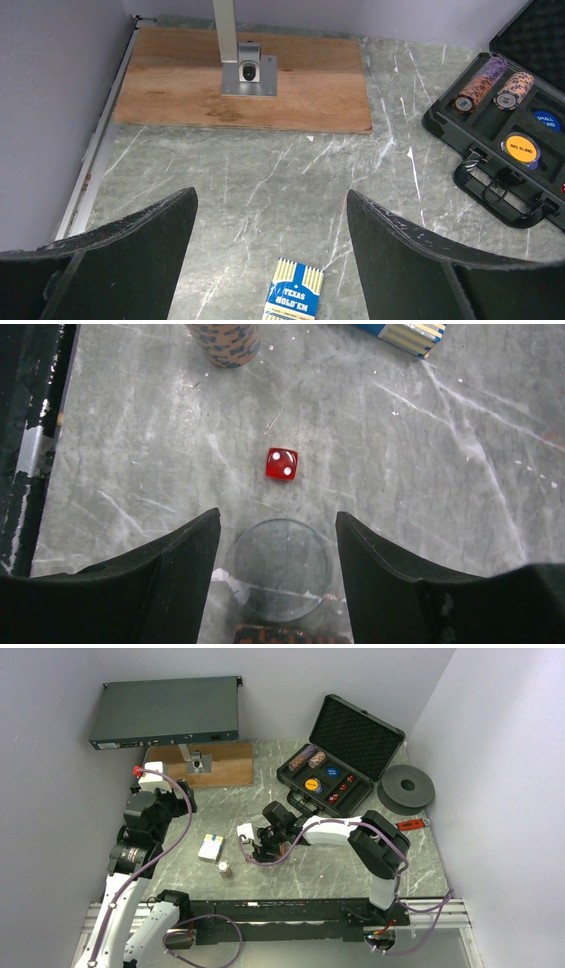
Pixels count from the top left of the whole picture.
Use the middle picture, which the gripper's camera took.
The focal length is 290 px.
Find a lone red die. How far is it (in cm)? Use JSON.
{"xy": [281, 464], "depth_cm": 16.7}
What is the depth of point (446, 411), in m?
0.190
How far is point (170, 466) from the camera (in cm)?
18.1
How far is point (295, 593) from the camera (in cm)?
18.1
